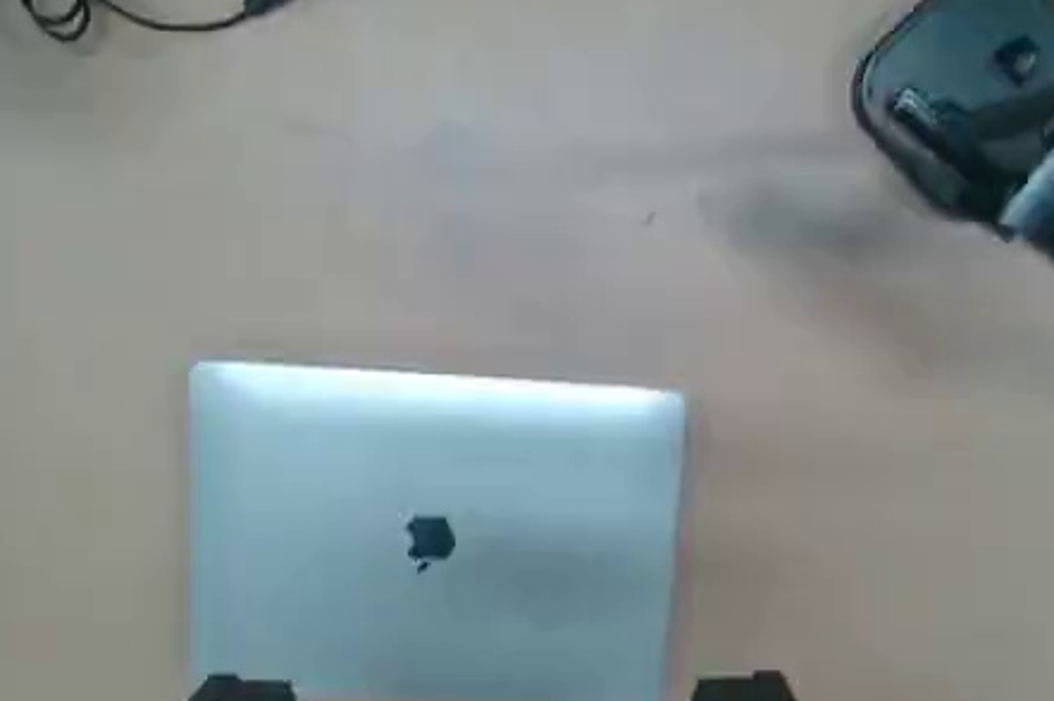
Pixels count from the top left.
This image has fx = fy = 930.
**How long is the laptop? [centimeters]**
30.3 centimeters

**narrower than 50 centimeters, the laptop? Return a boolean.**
True

